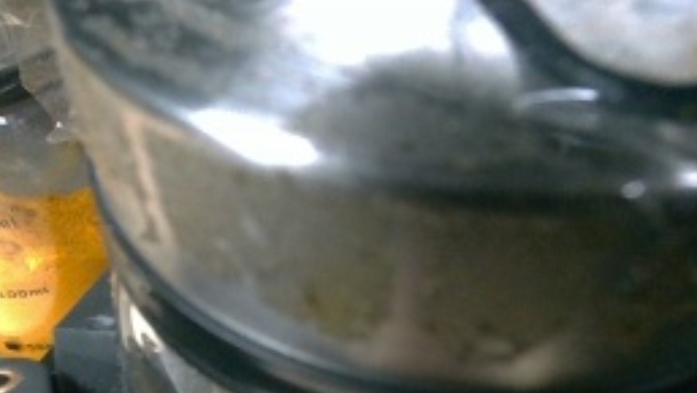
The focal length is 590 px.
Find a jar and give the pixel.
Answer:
(427, 256)

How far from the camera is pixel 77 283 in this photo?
0.133m

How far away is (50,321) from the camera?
5.33 inches

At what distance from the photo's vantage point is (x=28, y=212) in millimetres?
118

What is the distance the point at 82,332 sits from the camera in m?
0.071

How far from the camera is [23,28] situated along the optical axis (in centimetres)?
9.8
